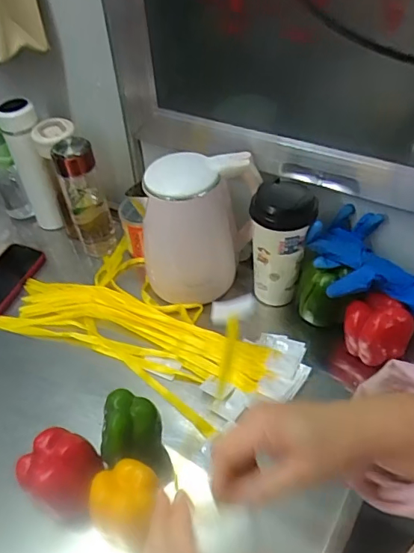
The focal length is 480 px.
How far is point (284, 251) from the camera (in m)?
0.668
